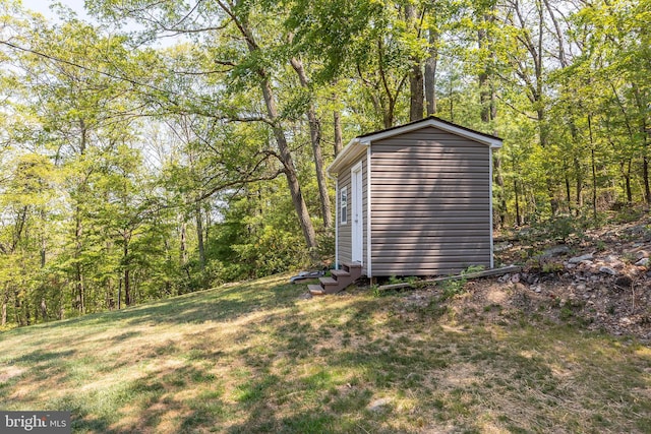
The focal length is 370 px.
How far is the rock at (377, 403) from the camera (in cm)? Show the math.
Edge pixels: (368, 409), (391, 398)
Actual span: about 22.3 cm
Apparent span = sqrt((391 - 368)^2 + (409 - 398)^2) = 25 px
Distance from the camera = focal length * actual span / apparent span = 370 * 22.3 / 25 = 330.0 cm
